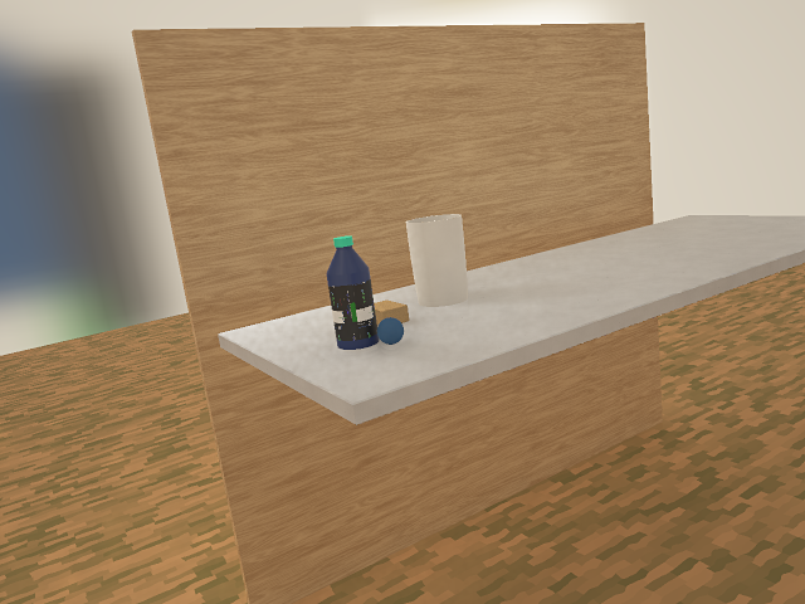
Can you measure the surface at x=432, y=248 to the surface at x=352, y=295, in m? 0.258
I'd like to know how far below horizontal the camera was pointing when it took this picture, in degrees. 12
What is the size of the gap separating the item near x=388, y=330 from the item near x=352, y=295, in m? 0.007
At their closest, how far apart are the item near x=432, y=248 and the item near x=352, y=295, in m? 0.194
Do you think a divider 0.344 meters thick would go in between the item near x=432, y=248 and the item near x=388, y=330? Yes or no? no
